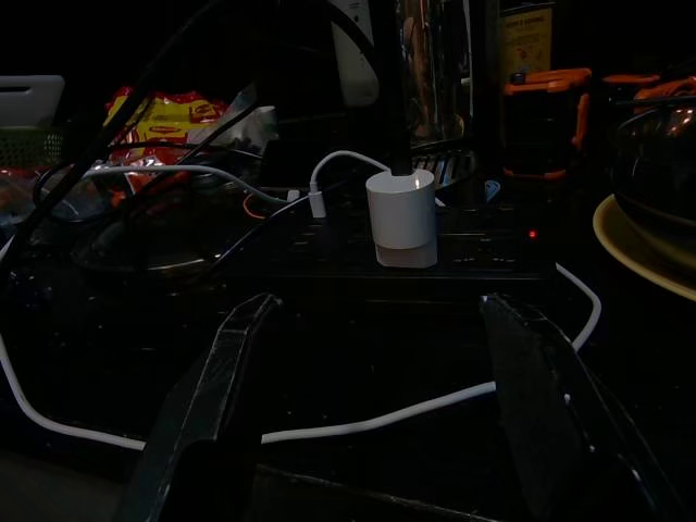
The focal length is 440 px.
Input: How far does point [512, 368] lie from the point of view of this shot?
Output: I'd estimate 9.1 centimetres.
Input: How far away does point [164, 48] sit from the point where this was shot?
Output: Depth: 17.8 centimetres.
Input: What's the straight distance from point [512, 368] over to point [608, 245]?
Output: Best guess: 18.5 centimetres.
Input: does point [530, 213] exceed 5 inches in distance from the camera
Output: Yep
